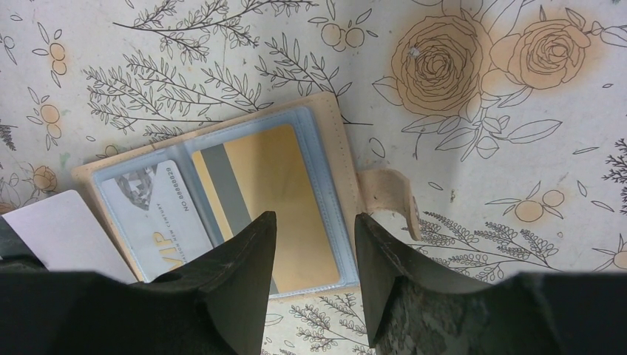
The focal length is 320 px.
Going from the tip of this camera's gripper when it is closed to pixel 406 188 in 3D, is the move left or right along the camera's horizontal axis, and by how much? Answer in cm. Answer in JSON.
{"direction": "right", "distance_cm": 4.3}

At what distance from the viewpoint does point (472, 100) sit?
0.446 ft

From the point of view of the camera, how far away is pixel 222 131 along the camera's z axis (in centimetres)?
15.5

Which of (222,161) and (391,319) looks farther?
(222,161)

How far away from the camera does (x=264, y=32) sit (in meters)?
0.15

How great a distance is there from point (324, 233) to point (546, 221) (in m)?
0.10

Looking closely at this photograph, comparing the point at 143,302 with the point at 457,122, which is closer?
the point at 143,302

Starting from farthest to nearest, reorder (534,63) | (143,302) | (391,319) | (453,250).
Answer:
(453,250) → (534,63) → (391,319) → (143,302)

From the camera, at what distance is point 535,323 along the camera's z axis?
0.103 ft

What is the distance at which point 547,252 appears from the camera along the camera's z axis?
0.15 meters

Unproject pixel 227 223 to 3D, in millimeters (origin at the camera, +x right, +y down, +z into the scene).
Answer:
(-47, 22, 167)

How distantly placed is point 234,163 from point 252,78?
1.65 inches

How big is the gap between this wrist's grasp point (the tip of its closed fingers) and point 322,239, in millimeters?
16

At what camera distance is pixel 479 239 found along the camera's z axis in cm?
15.3

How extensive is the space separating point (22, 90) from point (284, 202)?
0.553 feet

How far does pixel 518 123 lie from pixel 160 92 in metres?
0.17

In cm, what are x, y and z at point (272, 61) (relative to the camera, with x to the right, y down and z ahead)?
(-2.1, -5.6, 14.9)

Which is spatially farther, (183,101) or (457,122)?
(183,101)

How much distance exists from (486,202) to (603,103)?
0.06 metres

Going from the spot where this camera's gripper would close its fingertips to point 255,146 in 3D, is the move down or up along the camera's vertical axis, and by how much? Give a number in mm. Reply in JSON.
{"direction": "up", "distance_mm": 35}

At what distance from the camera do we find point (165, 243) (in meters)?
0.18

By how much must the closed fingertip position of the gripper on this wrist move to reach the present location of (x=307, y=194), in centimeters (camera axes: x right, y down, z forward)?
(-0.3, -1.2, 0.5)

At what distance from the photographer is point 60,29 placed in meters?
0.17

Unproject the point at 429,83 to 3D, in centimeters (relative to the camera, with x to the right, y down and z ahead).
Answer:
(4.9, -4.2, 13.8)

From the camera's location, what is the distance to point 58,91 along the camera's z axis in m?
0.18

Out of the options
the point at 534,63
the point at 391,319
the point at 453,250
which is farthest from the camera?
the point at 453,250

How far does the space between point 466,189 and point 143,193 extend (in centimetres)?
16.6
